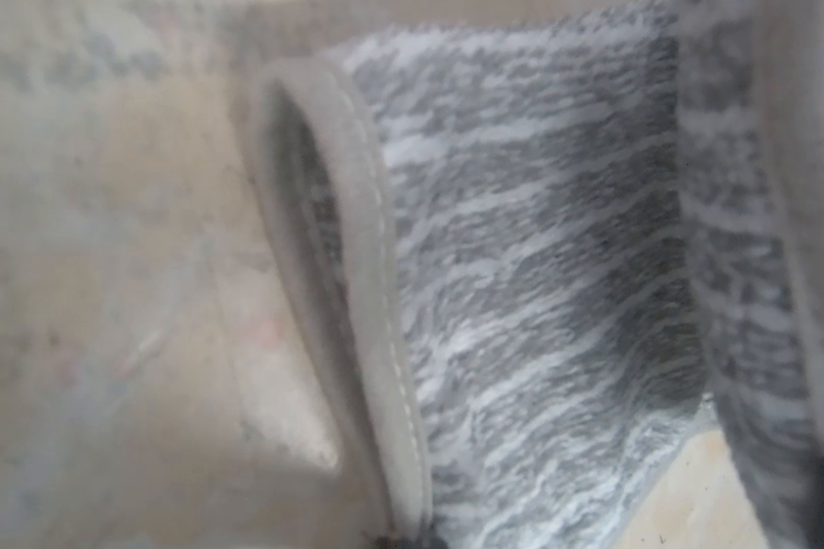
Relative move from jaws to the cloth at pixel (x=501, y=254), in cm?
2.1 cm to the right, 4.9 cm up, 1.8 cm forward.
